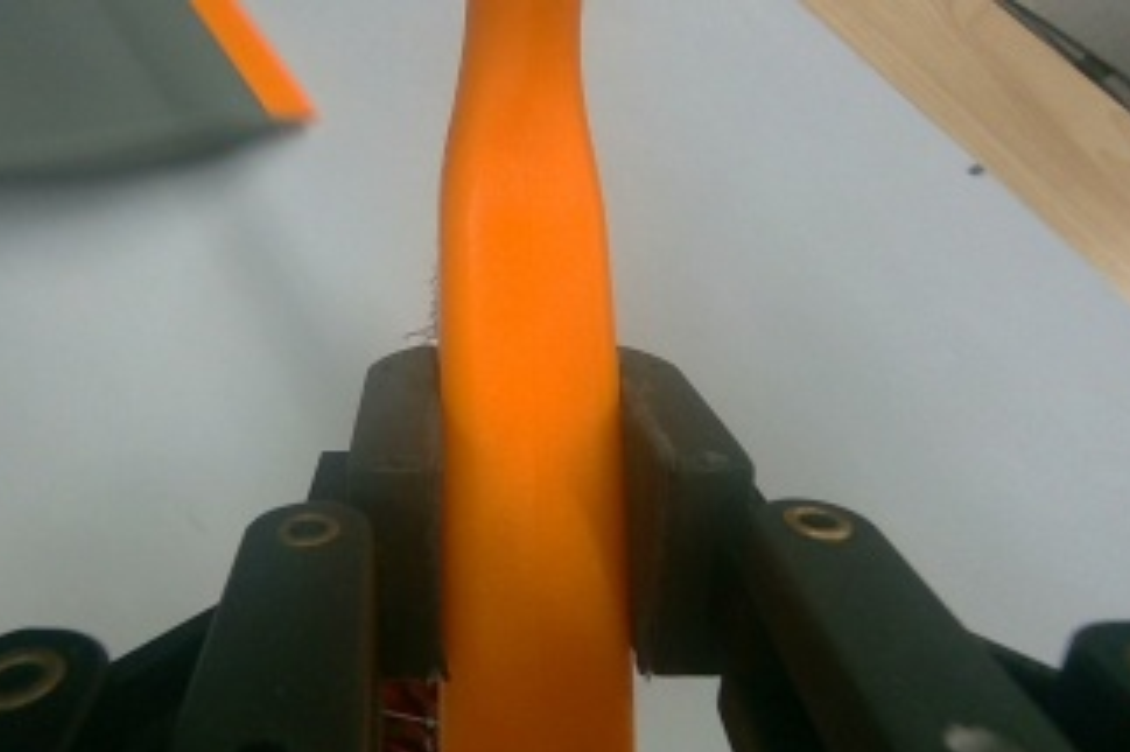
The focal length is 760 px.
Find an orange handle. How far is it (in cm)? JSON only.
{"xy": [537, 690], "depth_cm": 8.3}
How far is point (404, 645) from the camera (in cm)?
7.8
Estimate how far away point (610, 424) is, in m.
0.087
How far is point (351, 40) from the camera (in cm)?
27.5
